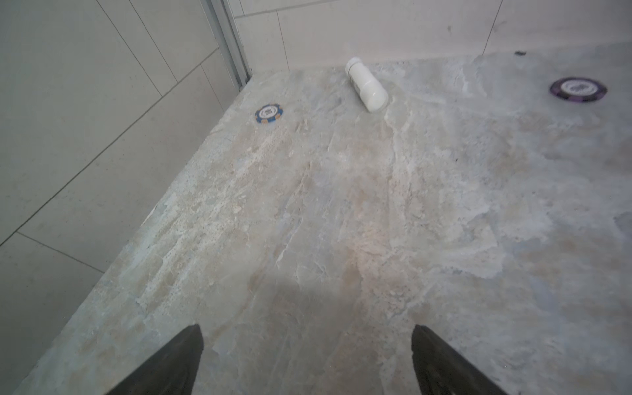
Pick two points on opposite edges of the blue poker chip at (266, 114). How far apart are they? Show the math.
Real span ≈ 3.9 cm
Opposite edges: (256, 120), (281, 107)
Span in pixels = √((281 - 256)² + (120 - 107)²) = 28 px
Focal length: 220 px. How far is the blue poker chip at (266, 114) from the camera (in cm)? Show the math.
Depth = focal length × real span / span in pixels = 220 × 3.9 / 28 = 30.6 cm
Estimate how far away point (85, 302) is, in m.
0.190
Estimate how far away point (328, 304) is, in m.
0.149
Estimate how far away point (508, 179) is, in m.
0.176
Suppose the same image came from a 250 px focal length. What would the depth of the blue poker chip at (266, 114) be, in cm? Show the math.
Depth = focal length × real span / span in pixels = 250 × 3.9 / 28 = 34.8 cm
